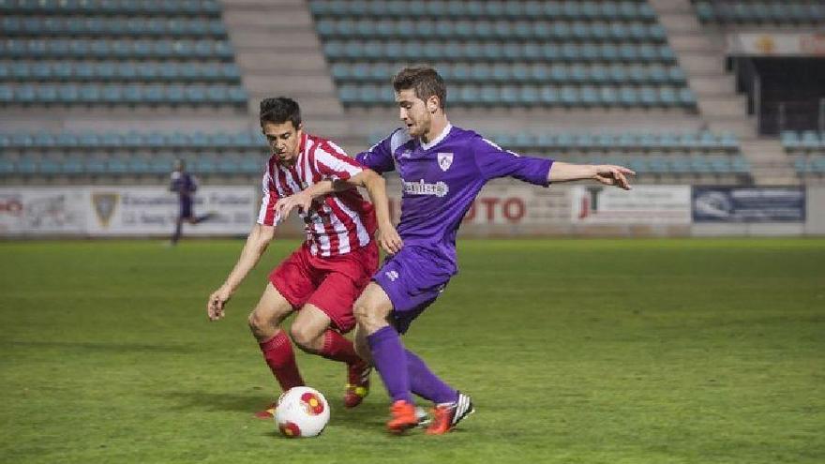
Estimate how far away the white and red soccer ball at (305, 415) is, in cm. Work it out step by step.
Endpoints: (273, 414), (330, 414)
Real size ≈ 26.1 cm
Size in the image = 330 - 273 = 57 px
Focal length ≈ 2730 px
Distance = focal length · real size / size in the image = 2730 · 26.1 / 57 = 1250.1 cm
